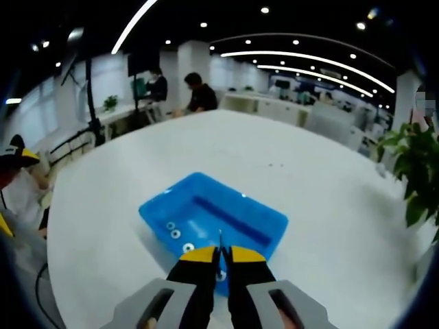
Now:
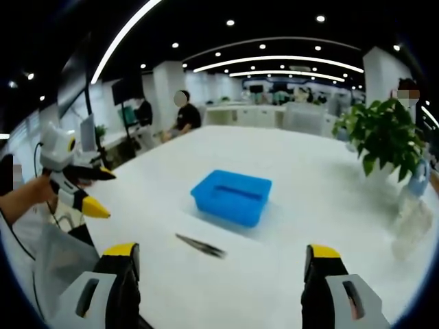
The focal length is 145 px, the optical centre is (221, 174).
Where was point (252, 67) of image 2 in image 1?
[282, 62]
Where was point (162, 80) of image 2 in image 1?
[185, 59]
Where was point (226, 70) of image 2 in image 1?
[255, 61]
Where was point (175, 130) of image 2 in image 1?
[188, 110]
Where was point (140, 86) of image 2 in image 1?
[158, 60]
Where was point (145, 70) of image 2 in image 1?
[169, 46]
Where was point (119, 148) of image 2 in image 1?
[126, 121]
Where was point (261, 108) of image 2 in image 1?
[285, 104]
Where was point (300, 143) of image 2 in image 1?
[328, 152]
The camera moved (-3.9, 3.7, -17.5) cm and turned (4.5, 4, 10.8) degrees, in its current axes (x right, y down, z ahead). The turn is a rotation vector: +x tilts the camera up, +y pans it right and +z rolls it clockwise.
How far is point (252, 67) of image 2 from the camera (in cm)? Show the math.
In image 1: (282, 62)
Lens distortion: too large to triangulate
Depth ≈ 447.7 cm
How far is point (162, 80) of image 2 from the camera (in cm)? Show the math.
In image 1: (185, 59)
Lens distortion: too large to triangulate
Depth ≈ 297.8 cm
